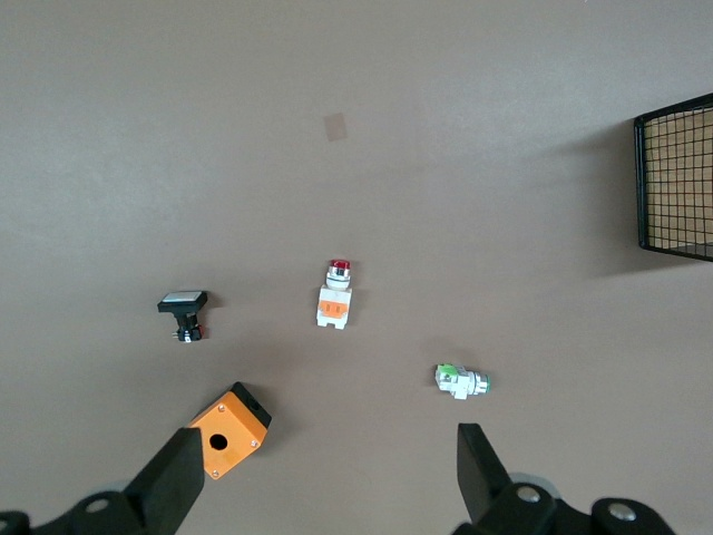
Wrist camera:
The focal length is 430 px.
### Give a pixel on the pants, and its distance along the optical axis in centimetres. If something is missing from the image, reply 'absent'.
absent

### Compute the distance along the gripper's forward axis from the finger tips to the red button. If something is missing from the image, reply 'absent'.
around 35.7 centimeters

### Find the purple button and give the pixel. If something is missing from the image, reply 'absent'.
absent

